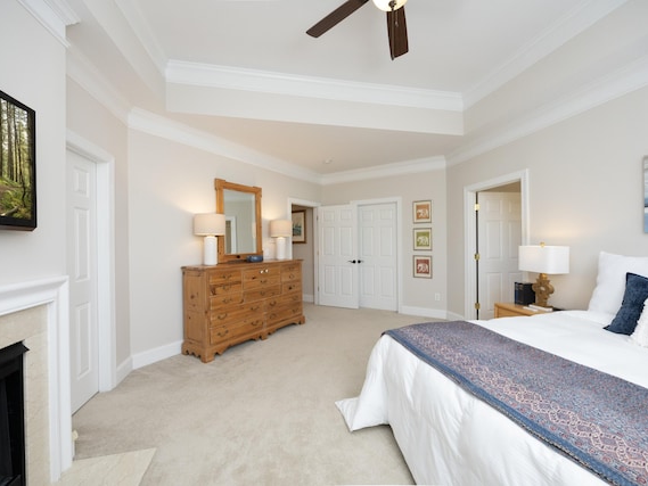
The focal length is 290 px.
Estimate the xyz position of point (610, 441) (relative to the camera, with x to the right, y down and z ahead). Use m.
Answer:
(0.72, 0.50, 0.76)

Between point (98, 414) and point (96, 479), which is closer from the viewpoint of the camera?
point (96, 479)

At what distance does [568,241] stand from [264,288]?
128 inches

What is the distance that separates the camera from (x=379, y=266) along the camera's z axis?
208 inches

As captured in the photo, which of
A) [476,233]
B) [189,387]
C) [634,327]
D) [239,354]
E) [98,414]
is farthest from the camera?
[476,233]

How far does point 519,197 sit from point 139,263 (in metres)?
4.94

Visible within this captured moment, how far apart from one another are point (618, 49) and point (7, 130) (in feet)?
11.8

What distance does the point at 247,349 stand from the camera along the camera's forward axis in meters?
3.29

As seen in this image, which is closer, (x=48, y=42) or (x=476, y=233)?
(x=48, y=42)

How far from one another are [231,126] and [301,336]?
267 cm

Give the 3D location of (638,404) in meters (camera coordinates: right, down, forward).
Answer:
(0.97, 0.50, 0.93)

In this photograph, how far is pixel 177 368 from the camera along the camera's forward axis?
2.80m

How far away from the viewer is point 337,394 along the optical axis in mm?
2330

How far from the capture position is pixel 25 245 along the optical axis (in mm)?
1279

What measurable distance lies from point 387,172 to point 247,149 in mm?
2410

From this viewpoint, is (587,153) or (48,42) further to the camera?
(587,153)

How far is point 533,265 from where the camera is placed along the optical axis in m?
2.68

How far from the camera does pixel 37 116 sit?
4.37 ft

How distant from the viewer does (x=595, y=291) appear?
2.19 m

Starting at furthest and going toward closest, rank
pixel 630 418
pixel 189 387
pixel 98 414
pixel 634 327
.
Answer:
1. pixel 189 387
2. pixel 98 414
3. pixel 634 327
4. pixel 630 418

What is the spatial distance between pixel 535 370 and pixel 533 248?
190cm

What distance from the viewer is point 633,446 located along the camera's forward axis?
73cm

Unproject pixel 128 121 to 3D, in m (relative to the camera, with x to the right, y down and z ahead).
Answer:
(-1.88, -1.16, 2.74)
